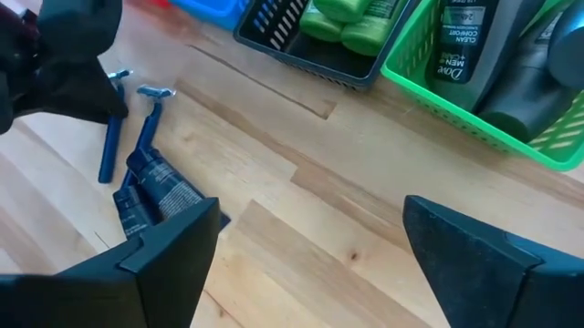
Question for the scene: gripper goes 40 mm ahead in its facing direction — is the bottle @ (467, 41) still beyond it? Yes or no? Yes
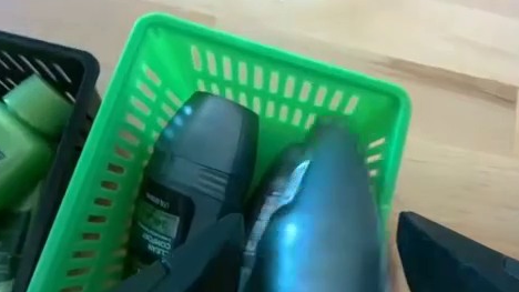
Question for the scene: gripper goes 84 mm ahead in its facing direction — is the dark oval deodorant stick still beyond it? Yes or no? No
